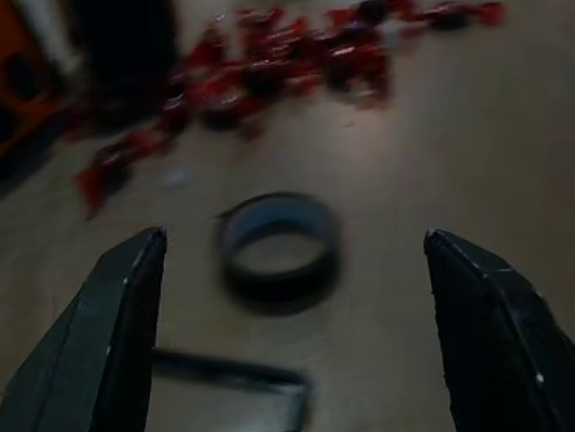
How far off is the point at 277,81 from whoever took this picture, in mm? 341 millimetres
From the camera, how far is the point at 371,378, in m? 0.197 metres
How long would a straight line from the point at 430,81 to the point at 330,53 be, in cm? 5.9 centimetres
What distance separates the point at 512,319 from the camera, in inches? 3.2 inches
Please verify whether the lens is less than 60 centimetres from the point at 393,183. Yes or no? Yes
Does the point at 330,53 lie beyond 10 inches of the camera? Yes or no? Yes
